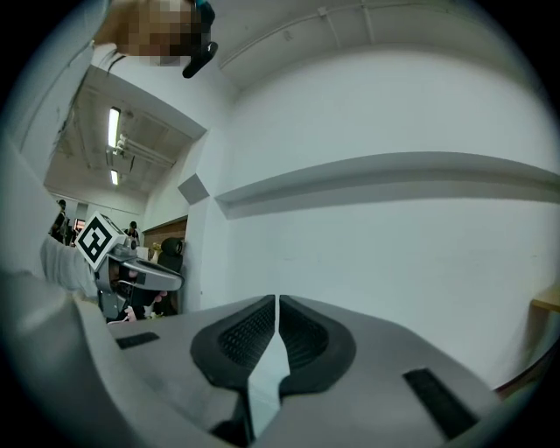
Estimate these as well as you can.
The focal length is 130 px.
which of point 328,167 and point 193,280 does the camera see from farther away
The more distant is point 193,280.
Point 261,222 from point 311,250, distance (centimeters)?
Best guess: 37.9cm.
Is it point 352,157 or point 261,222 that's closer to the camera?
Point 352,157 is nearer.
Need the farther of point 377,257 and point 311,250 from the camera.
point 311,250
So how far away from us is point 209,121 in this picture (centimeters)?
Roughly 94.1cm.
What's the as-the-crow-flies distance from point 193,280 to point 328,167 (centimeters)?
Just about 115.7cm.
